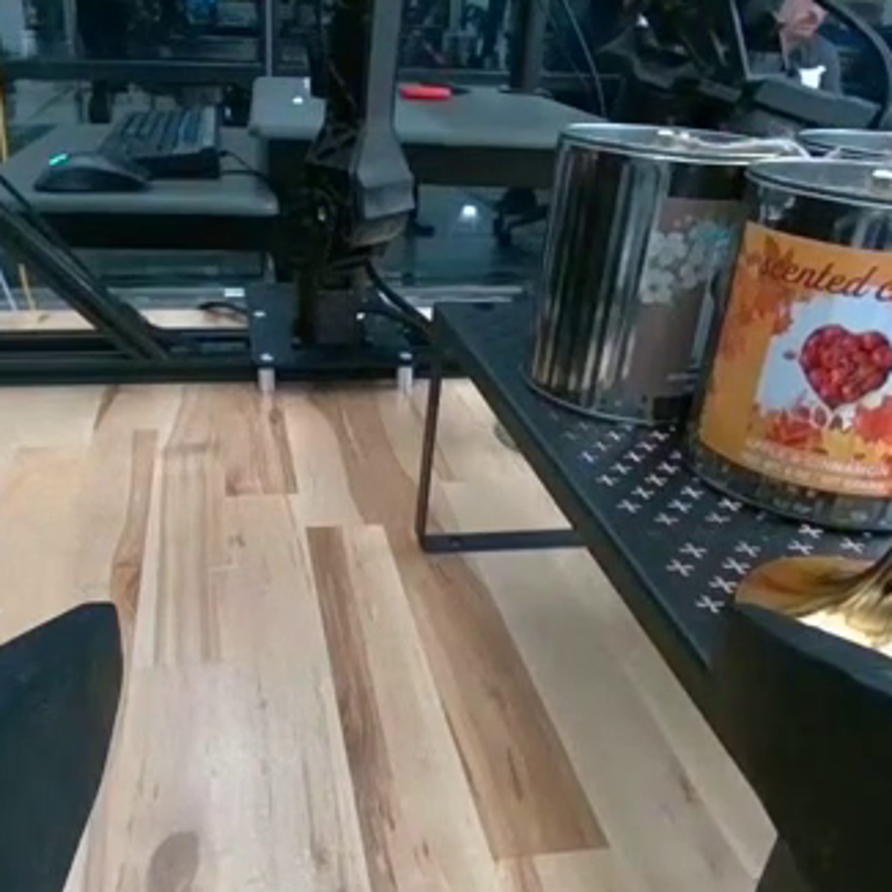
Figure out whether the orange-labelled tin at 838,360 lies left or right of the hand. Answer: Right
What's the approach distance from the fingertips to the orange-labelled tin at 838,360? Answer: 0.134 m
